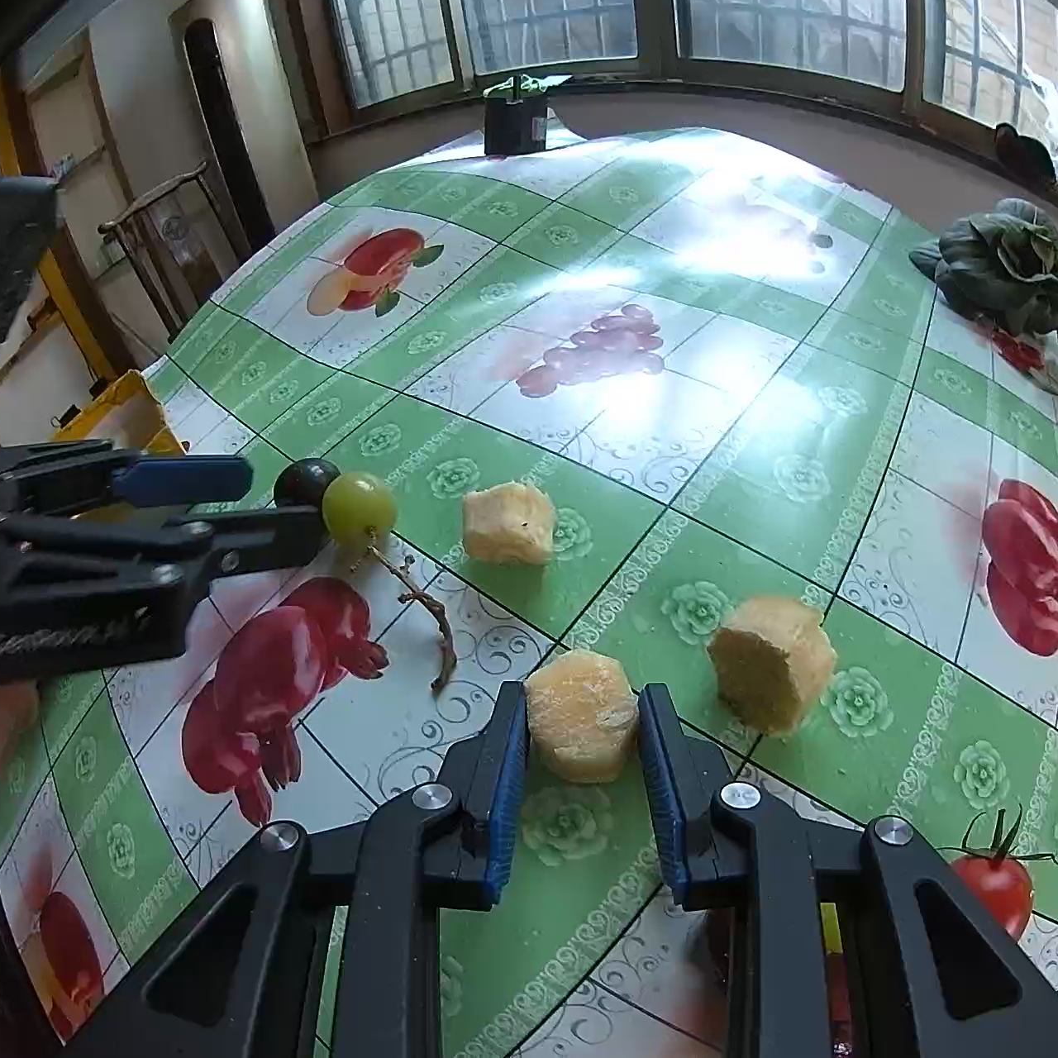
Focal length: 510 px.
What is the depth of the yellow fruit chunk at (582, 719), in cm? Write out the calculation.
Physical span: about 3.2 cm
Edges: (577, 649), (588, 784)
Apparent span = sqrt((588 - 577)^2 + (784 - 649)^2) = 135 px
Distance = focal length * physical span / apparent span = 510 * 3.2 / 135 = 12.1 cm
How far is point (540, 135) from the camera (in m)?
0.336
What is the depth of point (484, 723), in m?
0.132
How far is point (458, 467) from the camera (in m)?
0.187
